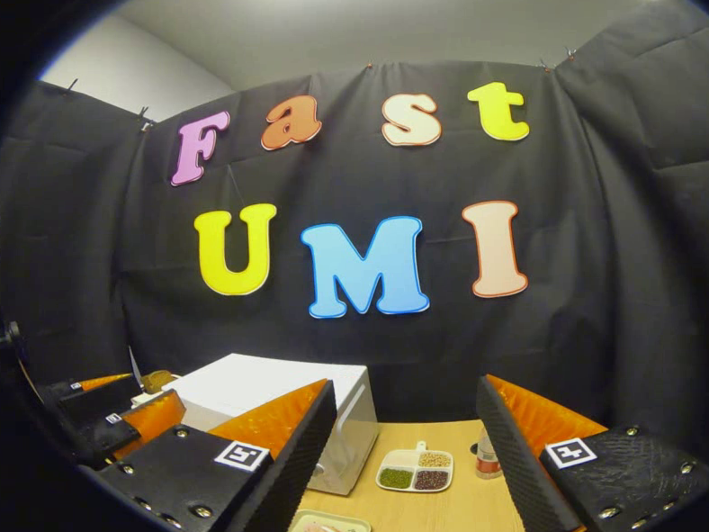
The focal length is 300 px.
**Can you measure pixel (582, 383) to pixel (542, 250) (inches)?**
18

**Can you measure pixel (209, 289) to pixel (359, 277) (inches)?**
21

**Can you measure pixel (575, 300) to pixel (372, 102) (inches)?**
36

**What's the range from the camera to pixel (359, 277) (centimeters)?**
78

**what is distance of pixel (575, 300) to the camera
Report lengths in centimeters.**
60

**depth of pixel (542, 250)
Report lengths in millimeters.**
649

